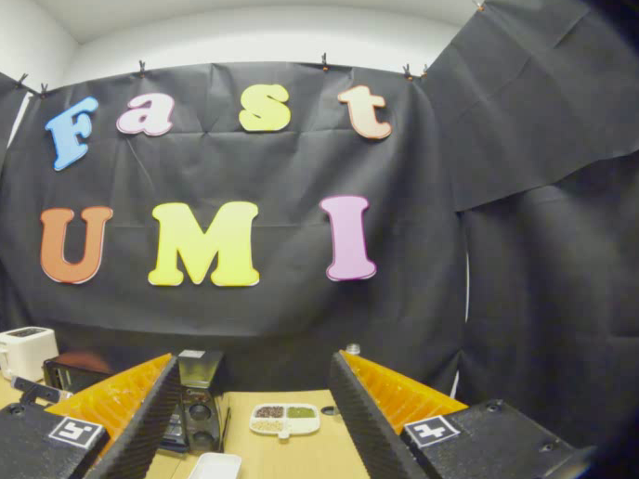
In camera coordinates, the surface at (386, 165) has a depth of 1.048m.
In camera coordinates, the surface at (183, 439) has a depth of 0.382m.
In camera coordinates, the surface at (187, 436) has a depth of 0.377m.
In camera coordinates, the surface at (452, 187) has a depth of 1.082m.
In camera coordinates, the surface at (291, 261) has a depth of 0.932m.
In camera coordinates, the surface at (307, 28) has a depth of 1.337m.
